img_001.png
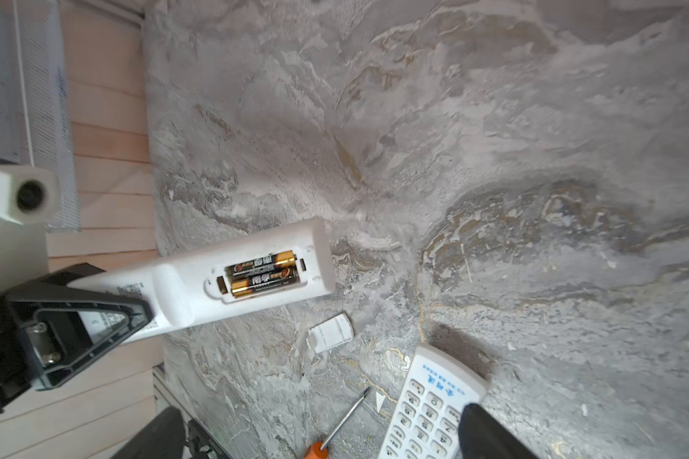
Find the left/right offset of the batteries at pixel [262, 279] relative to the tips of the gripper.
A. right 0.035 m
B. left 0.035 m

B. left 0.035 m

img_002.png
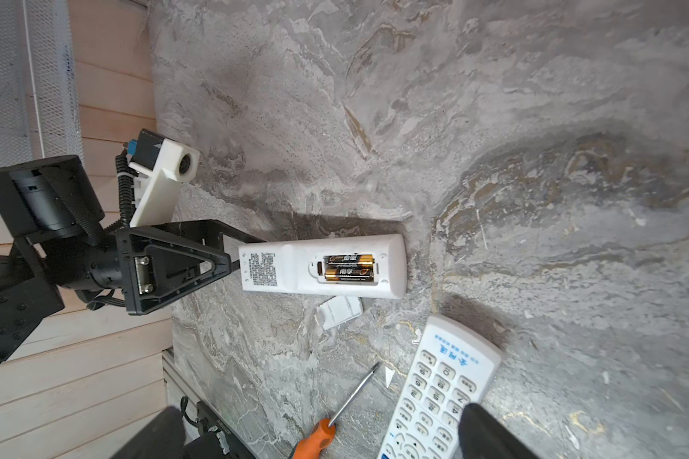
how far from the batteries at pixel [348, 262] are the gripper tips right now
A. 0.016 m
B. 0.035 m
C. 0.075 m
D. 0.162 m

D. 0.162 m

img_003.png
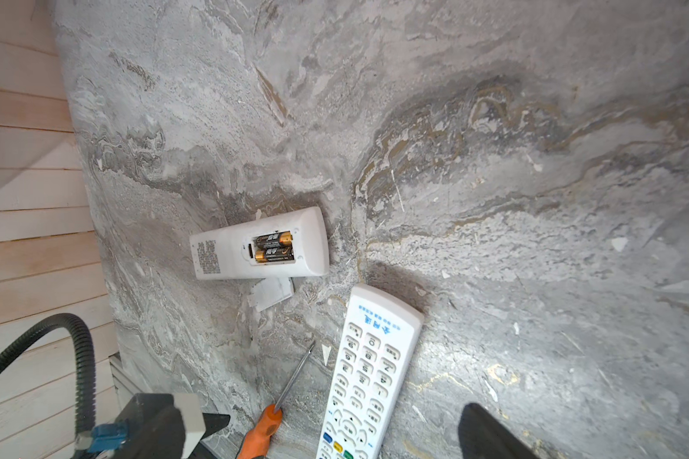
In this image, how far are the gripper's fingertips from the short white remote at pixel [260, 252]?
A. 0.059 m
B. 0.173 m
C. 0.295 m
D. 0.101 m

B. 0.173 m

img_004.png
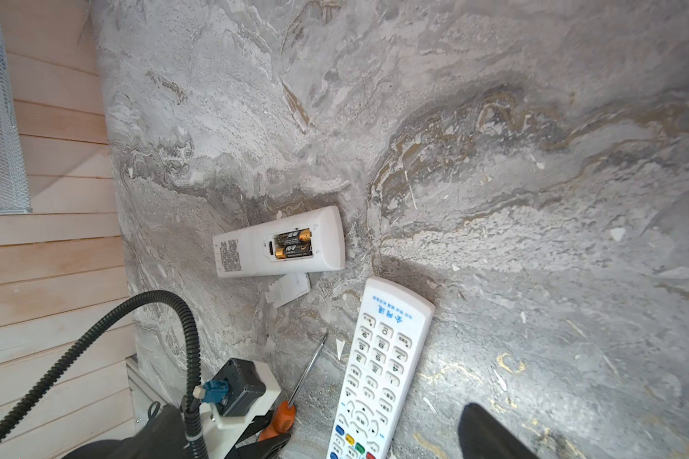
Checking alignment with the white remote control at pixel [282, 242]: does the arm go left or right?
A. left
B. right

A. left

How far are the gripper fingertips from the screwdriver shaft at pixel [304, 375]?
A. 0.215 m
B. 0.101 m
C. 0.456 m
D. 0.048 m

A. 0.215 m

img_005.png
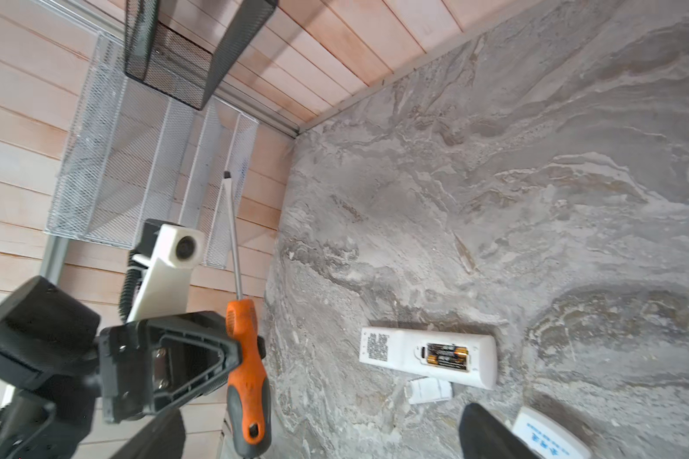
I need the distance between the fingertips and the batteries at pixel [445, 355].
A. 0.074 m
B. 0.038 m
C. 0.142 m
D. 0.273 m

D. 0.273 m

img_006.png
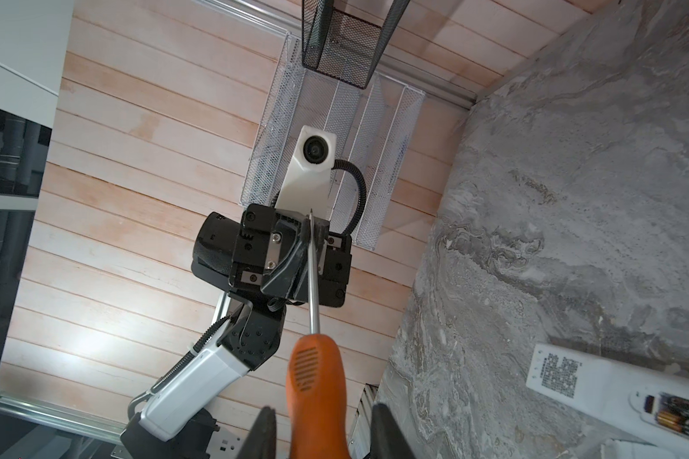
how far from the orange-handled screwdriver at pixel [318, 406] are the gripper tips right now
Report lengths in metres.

0.010 m

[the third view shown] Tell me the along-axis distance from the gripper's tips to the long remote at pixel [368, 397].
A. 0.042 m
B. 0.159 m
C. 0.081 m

C. 0.081 m

